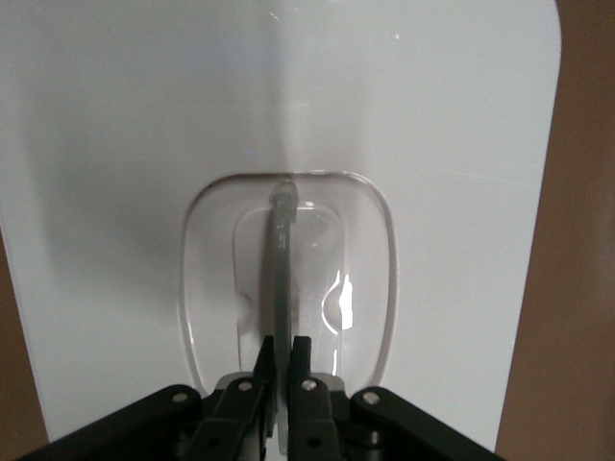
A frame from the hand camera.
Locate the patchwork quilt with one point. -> This image doesn't seem to have a patchwork quilt in it.
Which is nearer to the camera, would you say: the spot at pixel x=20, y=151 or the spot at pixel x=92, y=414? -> The closer one is the spot at pixel x=20, y=151.
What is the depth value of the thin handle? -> 16 cm.
